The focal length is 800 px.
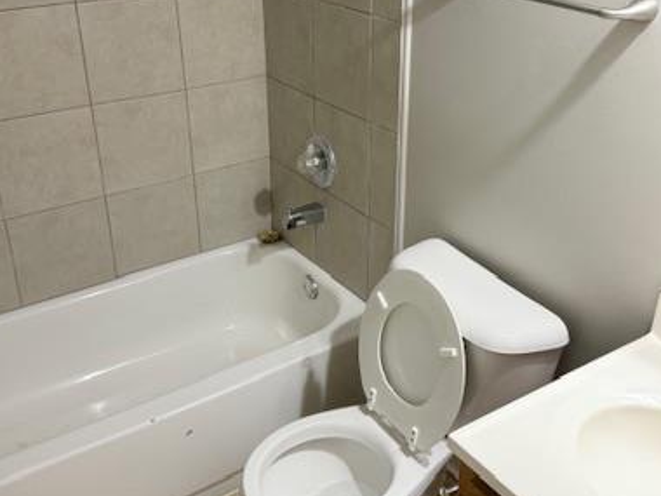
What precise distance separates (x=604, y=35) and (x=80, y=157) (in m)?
1.56

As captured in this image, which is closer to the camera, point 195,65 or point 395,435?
point 395,435

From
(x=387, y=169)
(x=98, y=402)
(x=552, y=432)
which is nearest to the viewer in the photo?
(x=552, y=432)

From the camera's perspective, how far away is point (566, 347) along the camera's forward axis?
5.64 ft

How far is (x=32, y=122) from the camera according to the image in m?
2.24

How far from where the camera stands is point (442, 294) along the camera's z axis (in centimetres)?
173

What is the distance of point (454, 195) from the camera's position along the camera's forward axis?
1913 millimetres

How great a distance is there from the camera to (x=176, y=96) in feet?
8.03

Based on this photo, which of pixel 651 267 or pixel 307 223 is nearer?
pixel 651 267

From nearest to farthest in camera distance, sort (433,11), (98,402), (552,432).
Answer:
(552,432), (433,11), (98,402)

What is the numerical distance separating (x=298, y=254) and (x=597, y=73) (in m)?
1.42

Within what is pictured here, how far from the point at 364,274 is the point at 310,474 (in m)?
0.64

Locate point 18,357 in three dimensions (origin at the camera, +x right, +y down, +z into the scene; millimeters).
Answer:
(-951, 332, 2469)

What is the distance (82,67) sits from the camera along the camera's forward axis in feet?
7.41

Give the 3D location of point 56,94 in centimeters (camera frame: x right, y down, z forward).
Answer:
(-78, -43, 225)

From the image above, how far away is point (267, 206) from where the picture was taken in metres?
2.82

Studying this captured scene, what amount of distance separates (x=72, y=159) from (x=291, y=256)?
78 cm

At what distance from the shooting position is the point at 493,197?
5.90ft

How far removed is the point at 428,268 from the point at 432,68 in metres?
0.47

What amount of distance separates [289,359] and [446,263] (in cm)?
60

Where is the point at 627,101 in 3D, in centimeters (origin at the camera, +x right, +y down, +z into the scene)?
(54, -27, 142)

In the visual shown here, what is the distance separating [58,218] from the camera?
7.89 feet

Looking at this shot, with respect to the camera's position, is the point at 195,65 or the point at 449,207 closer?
the point at 449,207
